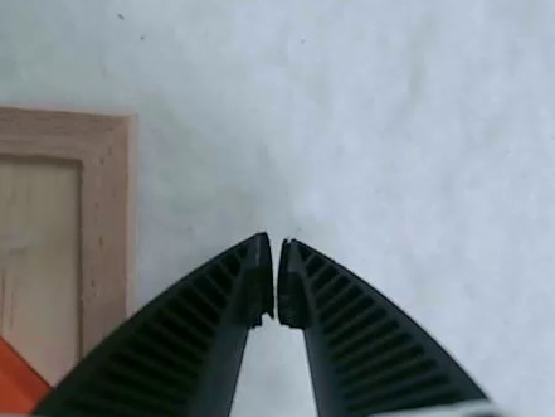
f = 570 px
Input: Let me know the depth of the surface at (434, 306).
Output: Roughly 14.0 centimetres.
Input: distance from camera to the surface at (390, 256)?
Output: Roughly 13.7 centimetres.
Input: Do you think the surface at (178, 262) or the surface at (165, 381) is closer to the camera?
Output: The surface at (165, 381).
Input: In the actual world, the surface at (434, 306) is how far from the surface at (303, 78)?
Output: Roughly 6.4 centimetres.
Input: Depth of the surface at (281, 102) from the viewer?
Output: Roughly 12.9 centimetres.
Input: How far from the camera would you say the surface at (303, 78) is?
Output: Roughly 12.8 centimetres.
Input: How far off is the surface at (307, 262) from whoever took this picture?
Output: Roughly 11.8 centimetres.
